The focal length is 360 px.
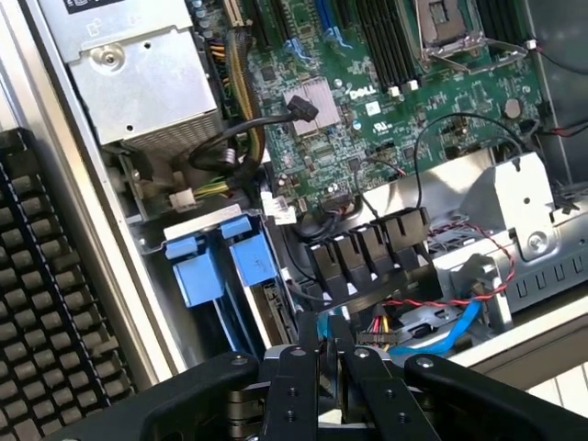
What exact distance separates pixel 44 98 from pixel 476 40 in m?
0.423

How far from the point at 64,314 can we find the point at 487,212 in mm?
379

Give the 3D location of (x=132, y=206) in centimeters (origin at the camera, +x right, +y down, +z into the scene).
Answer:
(-8.9, -1.0, 20.0)

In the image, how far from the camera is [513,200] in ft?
0.971

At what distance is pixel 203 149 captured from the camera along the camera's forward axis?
259mm

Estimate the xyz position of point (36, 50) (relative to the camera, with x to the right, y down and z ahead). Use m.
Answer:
(-0.234, -0.158, 0.324)

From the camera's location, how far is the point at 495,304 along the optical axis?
0.234 m

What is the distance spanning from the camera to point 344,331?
0.132 m

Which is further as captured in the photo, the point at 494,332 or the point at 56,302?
the point at 56,302

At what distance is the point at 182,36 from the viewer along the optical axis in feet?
0.607

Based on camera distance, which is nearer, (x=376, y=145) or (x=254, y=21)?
(x=254, y=21)

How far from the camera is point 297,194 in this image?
0.352 m

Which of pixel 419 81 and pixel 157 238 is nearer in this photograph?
pixel 157 238

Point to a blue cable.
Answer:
(465, 322)

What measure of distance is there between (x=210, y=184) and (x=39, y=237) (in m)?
0.161

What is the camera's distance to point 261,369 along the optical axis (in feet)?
0.348

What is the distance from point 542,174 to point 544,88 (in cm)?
14.7

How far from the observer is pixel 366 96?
0.356 metres
